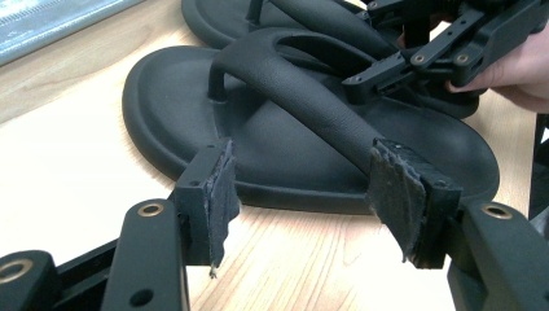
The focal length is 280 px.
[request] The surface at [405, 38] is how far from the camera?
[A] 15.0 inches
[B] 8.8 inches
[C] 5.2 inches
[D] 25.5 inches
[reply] [B]
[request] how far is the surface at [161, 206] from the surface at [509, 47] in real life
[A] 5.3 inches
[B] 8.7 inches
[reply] [B]
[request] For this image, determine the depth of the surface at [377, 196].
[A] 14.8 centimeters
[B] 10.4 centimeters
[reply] [B]
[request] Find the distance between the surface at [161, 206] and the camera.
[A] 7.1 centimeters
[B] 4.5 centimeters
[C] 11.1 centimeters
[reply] [A]
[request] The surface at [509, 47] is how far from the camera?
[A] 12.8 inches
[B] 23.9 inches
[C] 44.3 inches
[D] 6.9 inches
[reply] [D]
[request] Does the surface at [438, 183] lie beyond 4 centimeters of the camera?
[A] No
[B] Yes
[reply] [B]
